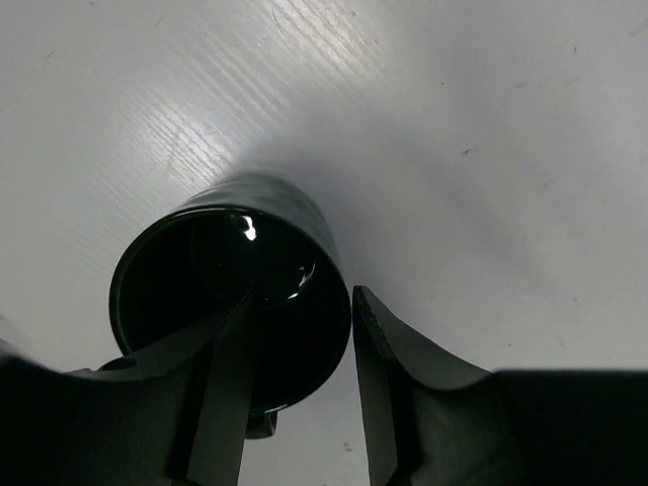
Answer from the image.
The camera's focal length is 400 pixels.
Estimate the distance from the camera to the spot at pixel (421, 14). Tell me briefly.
The depth is 18.7 cm.
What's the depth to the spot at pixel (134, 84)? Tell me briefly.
The spot at pixel (134, 84) sits about 19.3 cm away.
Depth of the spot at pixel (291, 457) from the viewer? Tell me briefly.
It's 27.9 cm away.
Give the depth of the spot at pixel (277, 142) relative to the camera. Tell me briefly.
20.5 cm or so.
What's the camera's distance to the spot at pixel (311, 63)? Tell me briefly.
19.3 cm, roughly.
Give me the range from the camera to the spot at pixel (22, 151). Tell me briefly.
Its depth is about 20.1 cm.
